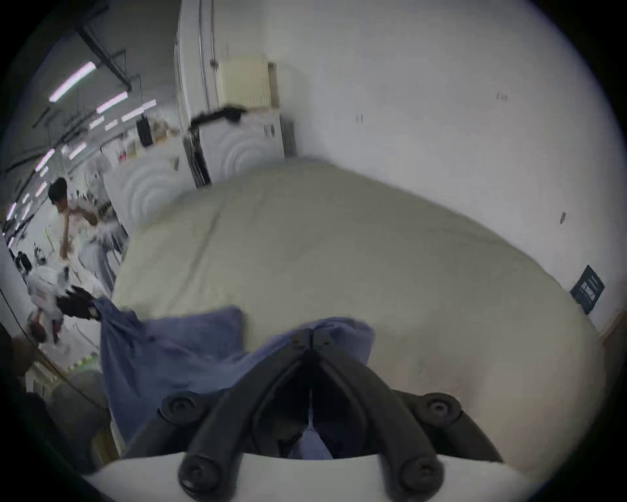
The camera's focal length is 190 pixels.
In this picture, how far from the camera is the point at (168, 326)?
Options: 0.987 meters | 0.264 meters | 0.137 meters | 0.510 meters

0.264 meters

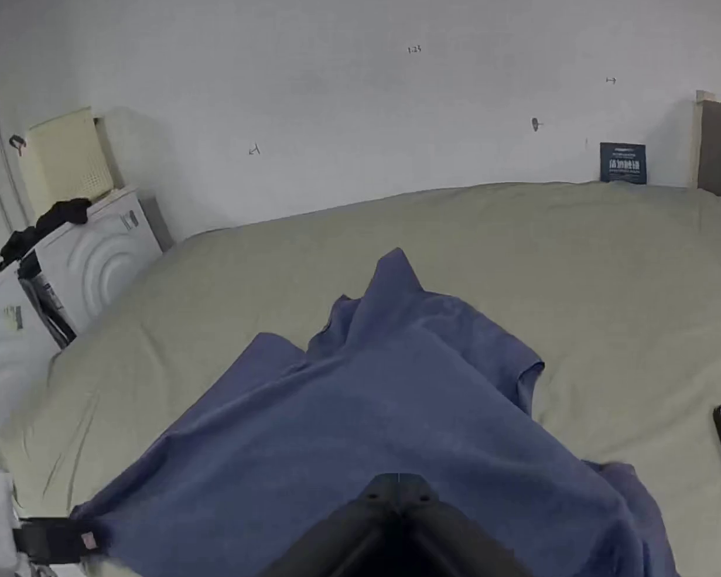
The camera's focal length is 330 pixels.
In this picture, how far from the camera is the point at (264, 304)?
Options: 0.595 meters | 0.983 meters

0.595 meters

